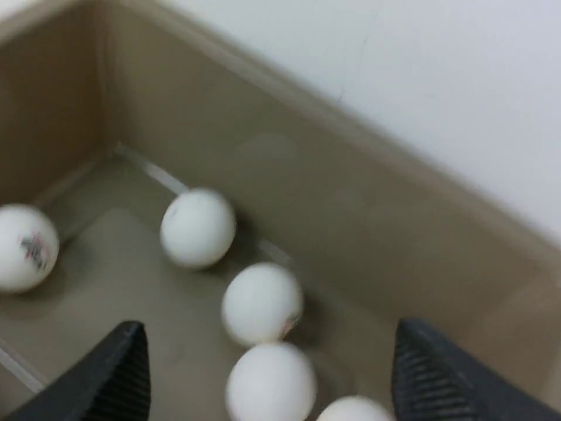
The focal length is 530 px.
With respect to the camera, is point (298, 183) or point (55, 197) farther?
point (55, 197)

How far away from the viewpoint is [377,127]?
0.267 m

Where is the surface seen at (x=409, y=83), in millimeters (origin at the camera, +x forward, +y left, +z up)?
(244, -58, 57)

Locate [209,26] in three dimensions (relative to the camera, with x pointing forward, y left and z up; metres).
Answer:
(0.283, 0.038, 0.098)

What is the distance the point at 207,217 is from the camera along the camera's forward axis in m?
0.282

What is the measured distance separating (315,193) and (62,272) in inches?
5.68

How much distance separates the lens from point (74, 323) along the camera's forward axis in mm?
271

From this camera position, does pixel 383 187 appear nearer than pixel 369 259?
Yes

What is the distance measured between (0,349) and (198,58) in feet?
0.579

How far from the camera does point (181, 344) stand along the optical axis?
276 millimetres

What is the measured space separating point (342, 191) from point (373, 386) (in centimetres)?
10.7

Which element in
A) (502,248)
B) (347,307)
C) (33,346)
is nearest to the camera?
(502,248)

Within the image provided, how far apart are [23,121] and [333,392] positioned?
8.64 inches

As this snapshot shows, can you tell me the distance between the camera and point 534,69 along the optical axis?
0.697 feet

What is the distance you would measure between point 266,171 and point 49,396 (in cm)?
21.1

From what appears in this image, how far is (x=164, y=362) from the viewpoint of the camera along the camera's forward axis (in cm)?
26.9

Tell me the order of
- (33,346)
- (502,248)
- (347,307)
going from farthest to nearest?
1. (347,307)
2. (33,346)
3. (502,248)

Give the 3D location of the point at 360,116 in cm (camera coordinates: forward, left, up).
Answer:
(26.8, -4.0, 4.7)

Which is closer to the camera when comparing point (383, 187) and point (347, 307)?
point (383, 187)

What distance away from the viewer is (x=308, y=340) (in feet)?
0.962

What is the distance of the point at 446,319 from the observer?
274 mm

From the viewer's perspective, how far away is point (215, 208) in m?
0.288

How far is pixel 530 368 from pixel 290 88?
165 millimetres
